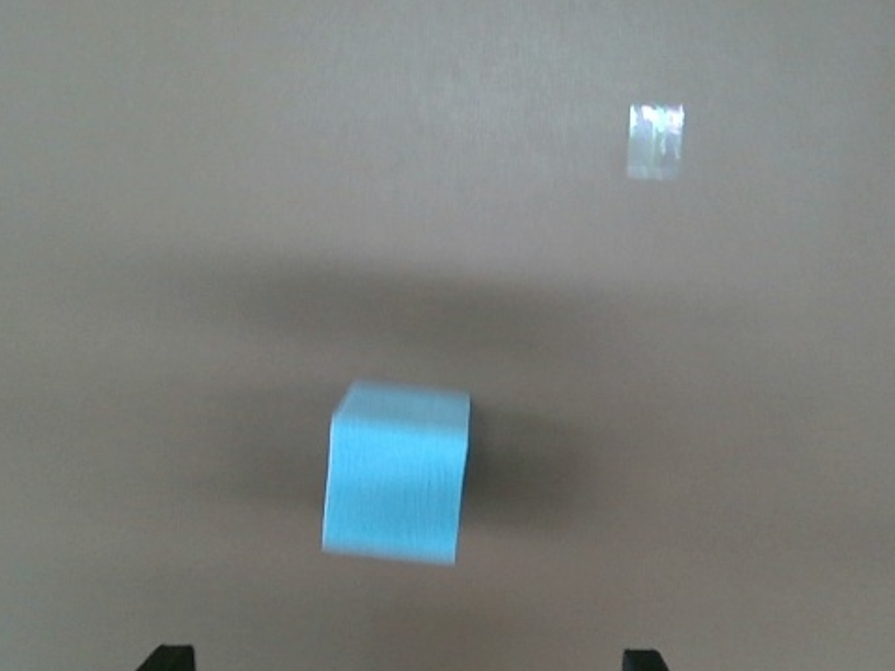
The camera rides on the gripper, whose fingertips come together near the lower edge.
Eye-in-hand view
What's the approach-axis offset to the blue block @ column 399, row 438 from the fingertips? ~0.142 m
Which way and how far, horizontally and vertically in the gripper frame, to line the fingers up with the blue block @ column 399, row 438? 0.014 m left, 0.029 m up
